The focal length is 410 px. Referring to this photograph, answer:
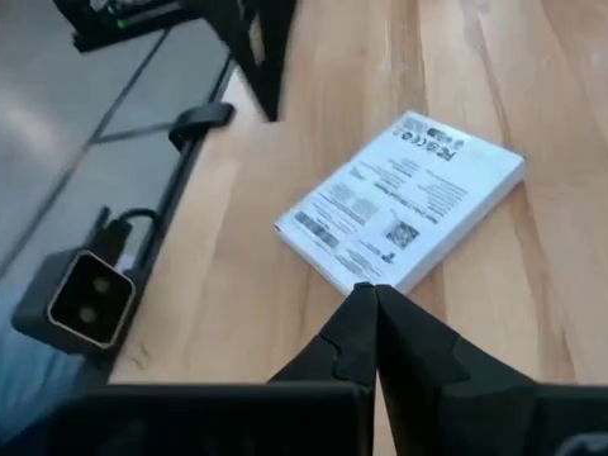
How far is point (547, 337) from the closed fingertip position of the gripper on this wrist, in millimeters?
107

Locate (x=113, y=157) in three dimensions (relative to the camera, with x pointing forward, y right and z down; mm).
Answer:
(2094, -937, -347)

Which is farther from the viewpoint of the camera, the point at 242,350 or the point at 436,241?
the point at 242,350

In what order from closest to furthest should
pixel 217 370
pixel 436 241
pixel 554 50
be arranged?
pixel 436 241 < pixel 217 370 < pixel 554 50

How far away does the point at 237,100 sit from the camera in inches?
14.70

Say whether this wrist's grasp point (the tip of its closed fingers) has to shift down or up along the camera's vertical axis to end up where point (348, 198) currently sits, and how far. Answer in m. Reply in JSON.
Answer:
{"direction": "up", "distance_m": 0.036}

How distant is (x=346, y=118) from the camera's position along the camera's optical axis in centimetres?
30.4

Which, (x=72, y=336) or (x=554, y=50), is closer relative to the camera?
(x=72, y=336)

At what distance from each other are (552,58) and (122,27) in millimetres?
533

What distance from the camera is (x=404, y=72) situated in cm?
31.4

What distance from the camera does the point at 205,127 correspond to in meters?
0.358

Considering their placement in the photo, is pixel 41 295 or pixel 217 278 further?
pixel 217 278

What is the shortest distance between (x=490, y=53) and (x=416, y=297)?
0.672 ft

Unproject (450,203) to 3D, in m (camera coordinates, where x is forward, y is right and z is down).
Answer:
(0.203, 0.074, -0.012)

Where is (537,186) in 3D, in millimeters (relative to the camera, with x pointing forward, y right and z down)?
(212, 125, -22)

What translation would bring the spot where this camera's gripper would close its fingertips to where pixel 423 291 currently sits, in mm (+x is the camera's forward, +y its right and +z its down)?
(92, 41, 12)

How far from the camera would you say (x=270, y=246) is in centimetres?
25.3

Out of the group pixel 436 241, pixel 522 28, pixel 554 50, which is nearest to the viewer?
pixel 436 241

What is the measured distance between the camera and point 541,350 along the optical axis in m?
0.165

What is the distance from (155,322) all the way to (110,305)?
2.6 cm

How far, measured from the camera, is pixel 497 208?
0.213m

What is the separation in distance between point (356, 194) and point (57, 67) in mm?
3699

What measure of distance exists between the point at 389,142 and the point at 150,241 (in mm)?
177

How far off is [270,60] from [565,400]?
0.626ft

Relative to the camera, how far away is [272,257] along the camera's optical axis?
0.809ft

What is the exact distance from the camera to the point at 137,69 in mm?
2698

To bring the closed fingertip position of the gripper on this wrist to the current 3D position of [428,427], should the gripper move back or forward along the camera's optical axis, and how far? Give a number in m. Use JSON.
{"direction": "back", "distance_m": 0.047}
